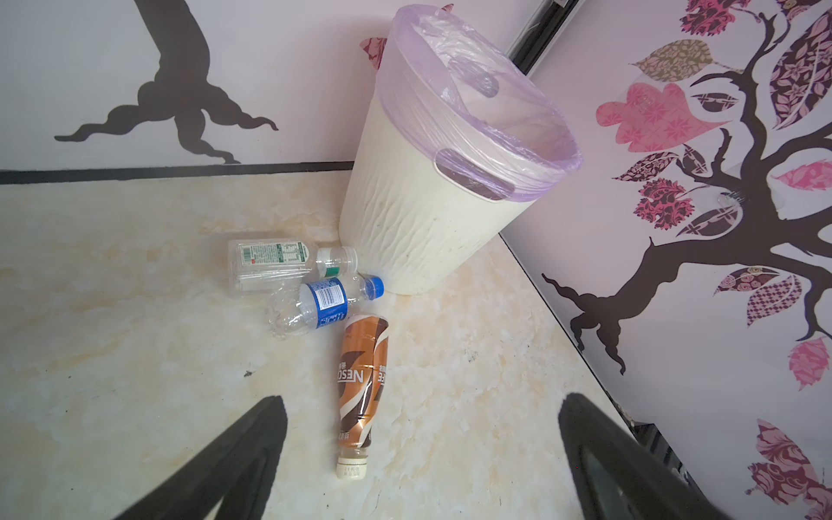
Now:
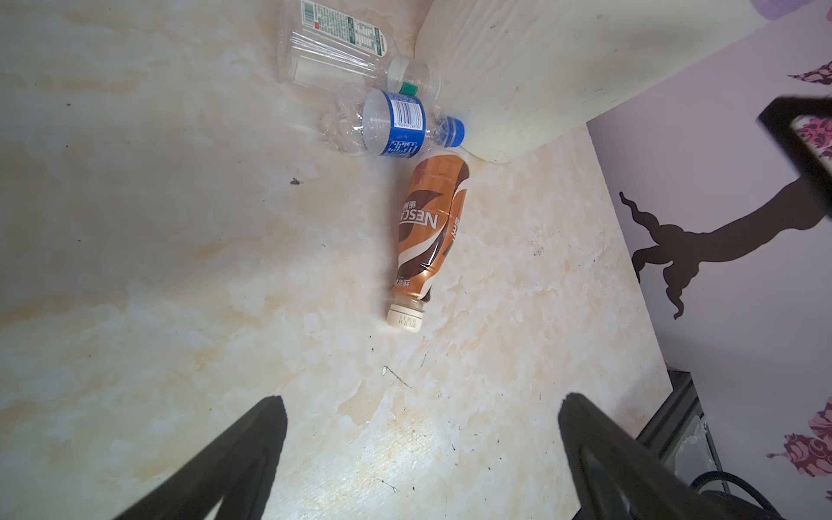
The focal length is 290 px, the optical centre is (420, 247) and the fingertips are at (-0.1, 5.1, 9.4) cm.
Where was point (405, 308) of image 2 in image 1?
[348, 459]
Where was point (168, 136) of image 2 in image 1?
[145, 373]
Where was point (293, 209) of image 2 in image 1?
[247, 398]
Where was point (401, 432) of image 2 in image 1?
out of view
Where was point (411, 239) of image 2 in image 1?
[346, 396]
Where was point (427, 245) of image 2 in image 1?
[358, 398]
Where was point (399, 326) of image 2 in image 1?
[346, 478]
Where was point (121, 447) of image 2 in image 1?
out of view
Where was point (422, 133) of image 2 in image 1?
[345, 304]
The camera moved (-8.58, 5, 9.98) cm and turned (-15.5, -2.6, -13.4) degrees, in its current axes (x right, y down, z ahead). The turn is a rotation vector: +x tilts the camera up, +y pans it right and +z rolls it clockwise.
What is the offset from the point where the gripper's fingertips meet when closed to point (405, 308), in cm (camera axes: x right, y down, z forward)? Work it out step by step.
Match in image 1: (348, 459)
Lens distortion: small
Corrected for the turn = (348, 459) rotated by (15.5, 2.6, 13.4) degrees = (338, 338)
Shift in x = 338 − 405 = -67 px
Pixels from centre = 338 − 420 = -82 px
Depth = (focal length × move right − pixels from centre × move ahead) ÷ shift = (290 × (-8.58) − (-82) × 9.98) ÷ (-67) = (-2488.2 − (-818.36)) ÷ (-67) = -1669.84 ÷ (-67) = 24.9 cm
Right of the camera ≈ -1.3 cm
Down from the camera ≈ 4.9 cm
From the fingertips = (right, down, depth) − fingertips = (-1.3, 4.9, 24.9) − (-0.1, 5.1, 9.4) = (-1.2, -0.2, 15.5) cm
Between the fingers? no
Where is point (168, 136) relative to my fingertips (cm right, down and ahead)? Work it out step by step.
Match in image 1: (145, 373)
Lens distortion: small, but non-square pixels can throw off triangulation
Depth ≈ 22.2 cm
Right of the camera ≈ -19.4 cm
Down from the camera ≈ -8.0 cm
From the fingertips = (right, down, depth) − fingertips = (-19.4, -8.0, 22.2) − (-0.1, 5.1, 9.4) = (-19.3, -13.1, 12.8) cm
Between the fingers? no
